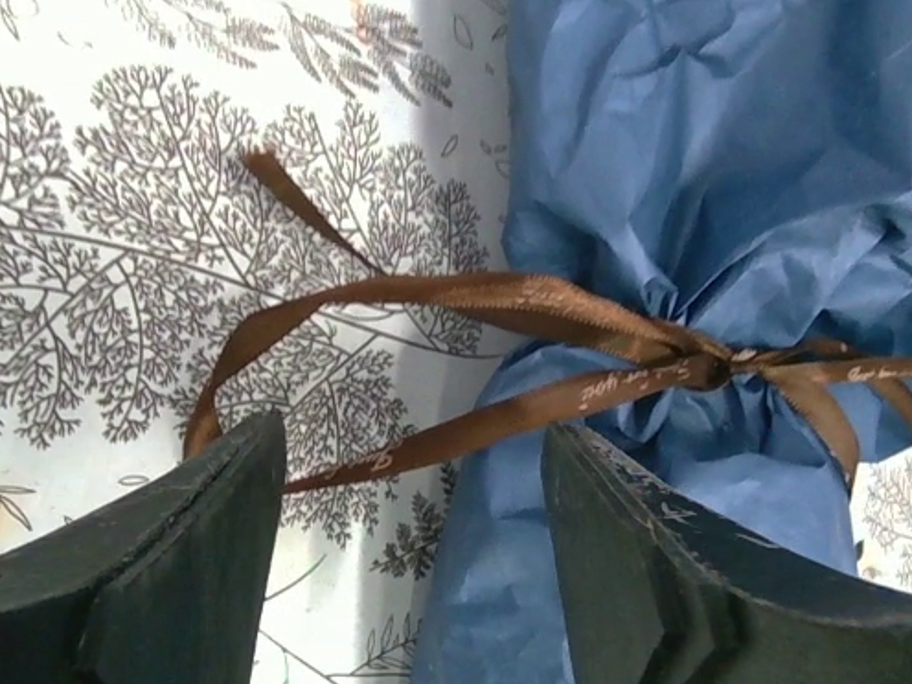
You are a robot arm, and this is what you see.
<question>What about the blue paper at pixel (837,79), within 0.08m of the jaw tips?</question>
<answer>No</answer>
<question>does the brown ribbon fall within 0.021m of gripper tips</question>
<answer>No</answer>
